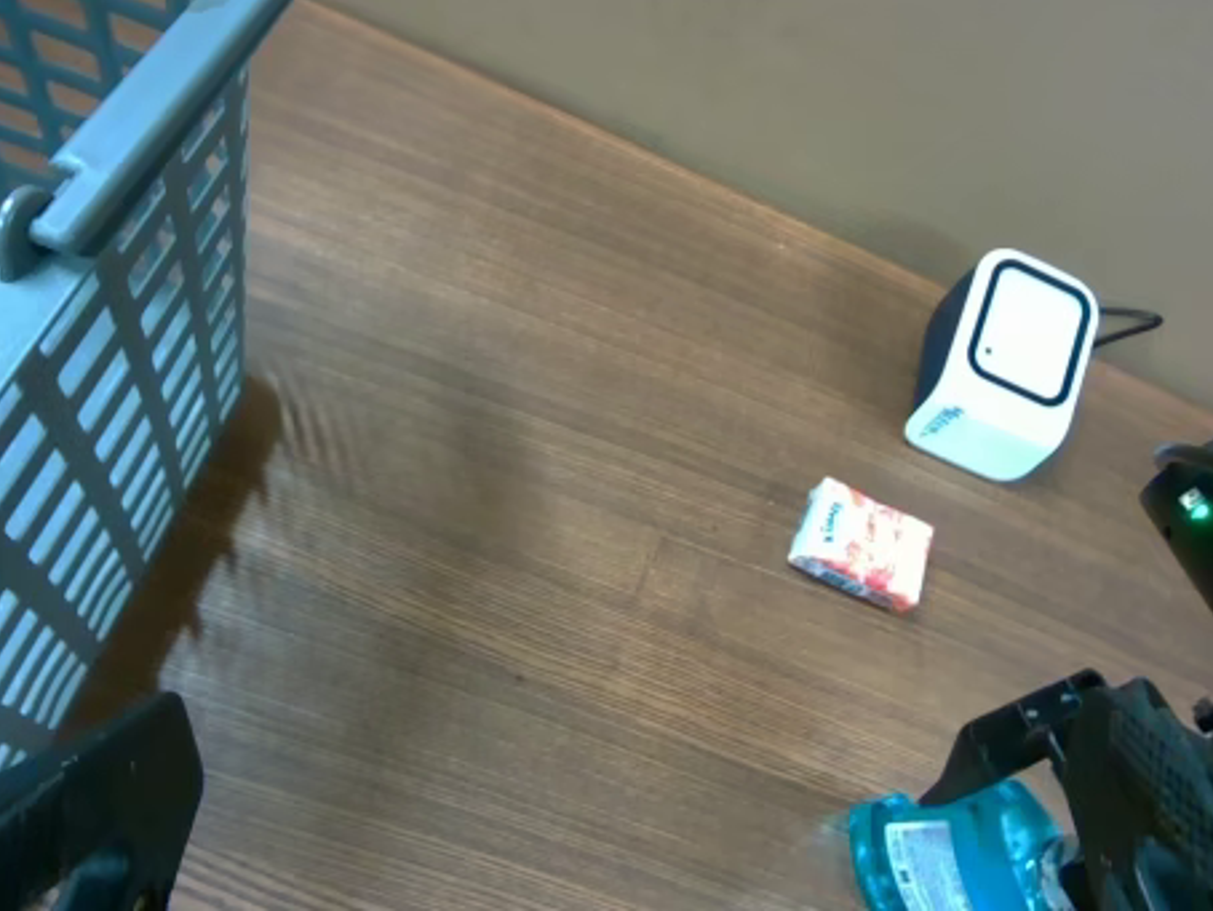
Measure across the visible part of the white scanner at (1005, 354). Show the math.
Actual size ≈ 14.0 cm
Edges: (968, 468), (1037, 260)
Apparent size = sqrt((1037 - 968)^2 + (468 - 260)^2) = 219 px
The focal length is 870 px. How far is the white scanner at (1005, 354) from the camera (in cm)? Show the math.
Distance = focal length * actual size / apparent size = 870 * 14.0 / 219 = 55.6 cm
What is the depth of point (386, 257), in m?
0.532
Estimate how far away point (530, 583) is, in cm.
46.5
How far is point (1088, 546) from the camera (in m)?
0.577
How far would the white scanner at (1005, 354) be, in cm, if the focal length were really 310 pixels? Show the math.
Distance = focal length * actual size / apparent size = 310 * 14.0 / 219 = 19.8 cm
